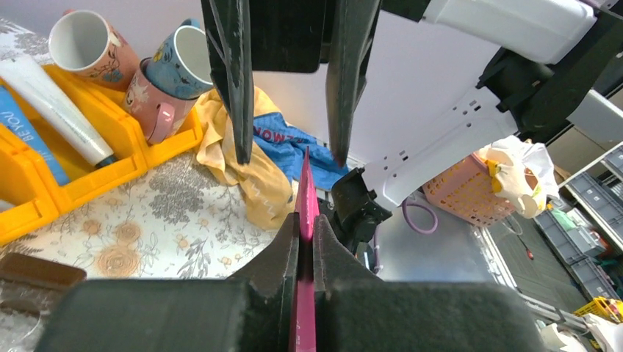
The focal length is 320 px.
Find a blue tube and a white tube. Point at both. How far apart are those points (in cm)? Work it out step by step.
Blue tube: pixel (14, 120), depth ≈ 35.5 cm
White tube: pixel (24, 76), depth ≈ 37.8 cm
Offset across the image ≈ 5.8 cm
Depth offset = 37.8 - 35.5 = 2.3 cm
Total distance = sqrt(offset across the image^2 + depth offset^2) = sqrt(5.8^2 + 2.3^2) = 6.2 cm
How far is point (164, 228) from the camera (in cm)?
42.3
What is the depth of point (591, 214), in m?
3.225
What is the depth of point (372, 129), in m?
0.767
